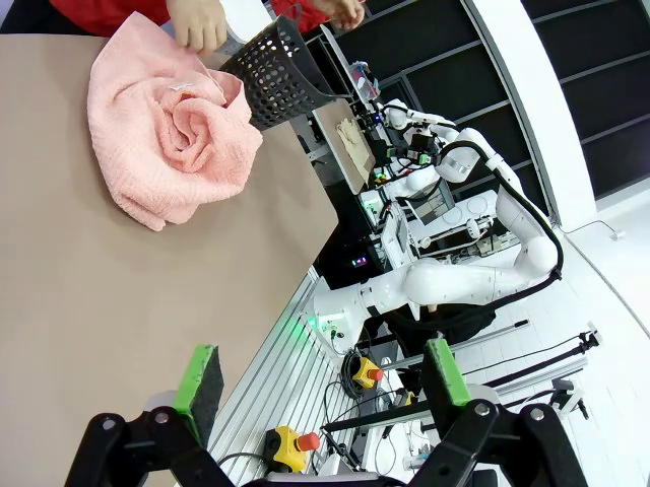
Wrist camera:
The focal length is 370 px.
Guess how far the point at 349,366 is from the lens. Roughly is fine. 1.1 metres
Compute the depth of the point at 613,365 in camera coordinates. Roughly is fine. 2.1 metres
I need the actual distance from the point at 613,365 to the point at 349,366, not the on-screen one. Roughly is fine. 2.4 metres
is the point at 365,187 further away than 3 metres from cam no
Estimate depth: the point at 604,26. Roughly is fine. 3.0 metres
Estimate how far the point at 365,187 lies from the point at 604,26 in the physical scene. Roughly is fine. 4.2 metres
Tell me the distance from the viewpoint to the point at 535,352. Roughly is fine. 2.7 metres
